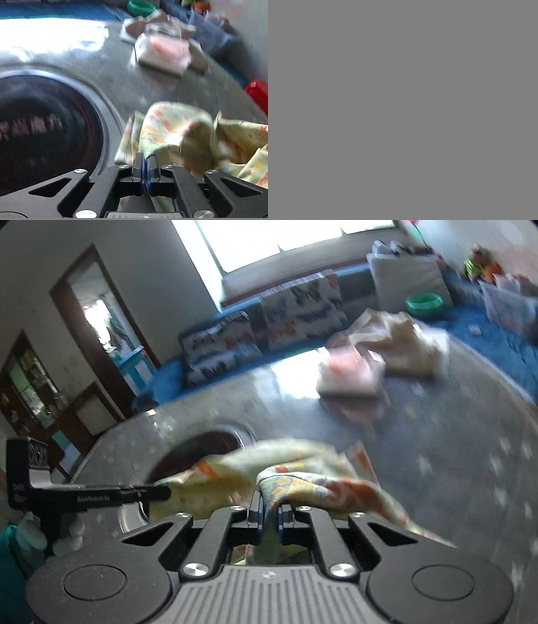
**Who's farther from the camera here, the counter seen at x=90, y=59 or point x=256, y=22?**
point x=256, y=22

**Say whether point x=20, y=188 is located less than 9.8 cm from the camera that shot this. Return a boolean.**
false

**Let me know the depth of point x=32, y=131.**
25.0 cm

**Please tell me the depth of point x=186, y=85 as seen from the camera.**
47.2 cm

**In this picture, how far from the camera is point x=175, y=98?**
41.5 cm

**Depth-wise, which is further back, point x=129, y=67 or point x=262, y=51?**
point x=262, y=51

